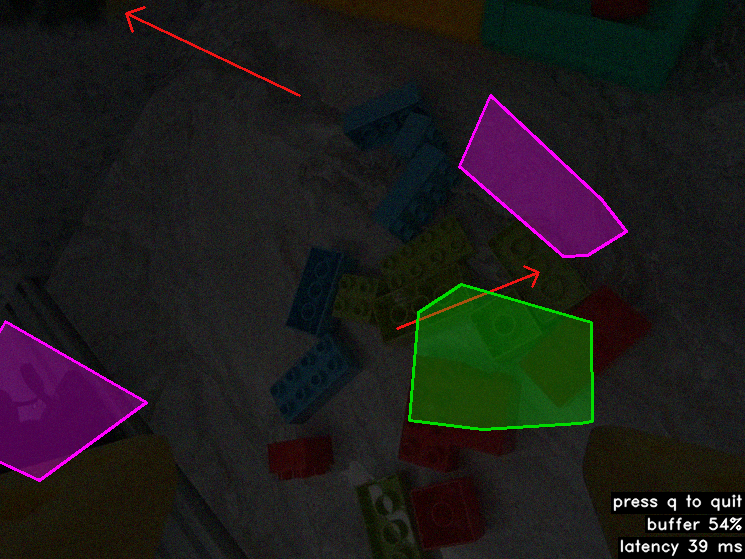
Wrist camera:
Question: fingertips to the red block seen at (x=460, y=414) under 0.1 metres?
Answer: nope

